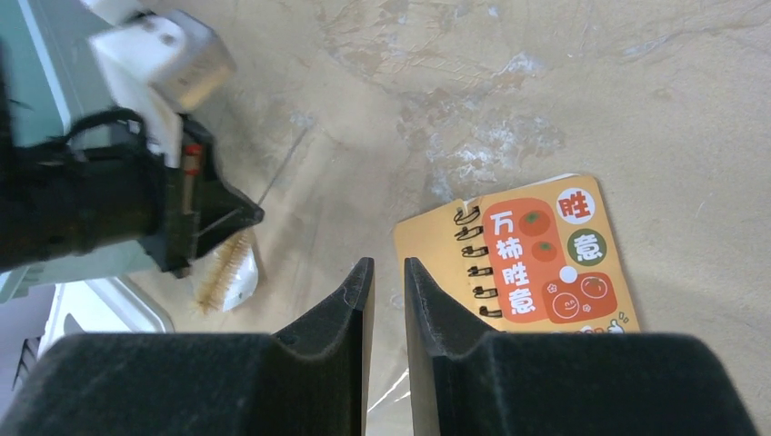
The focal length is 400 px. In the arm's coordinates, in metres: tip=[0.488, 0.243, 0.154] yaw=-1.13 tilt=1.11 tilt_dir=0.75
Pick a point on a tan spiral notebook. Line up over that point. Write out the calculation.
Tan spiral notebook: at (515, 250)
Going straight down, the gripper lands at: (479, 268)
Error right in the picture ≈ 0.020 m
Error up in the picture ≈ 0.010 m
Picture right, in the arm's axes = (cos(yaw), sin(yaw)) = (cos(-1.13), sin(-1.13)) = (0.427, -0.904)
Picture up, in the arm's axes = (-sin(yaw), cos(yaw)) = (0.904, 0.427)
Move = error right × picture right + error up × picture up = 0.020 × (0.427, -0.904) + 0.010 × (0.904, 0.427) = (0.018, -0.014) m
New position = tip + move = (0.488, 0.243) + (0.018, -0.014) = (0.506, 0.229) m
Distance to move = √(0.018² + (-0.014)²) = 0.023 m
Lined up before the move (within 0.02 m)? 0.023 ≥ 0.02, so no
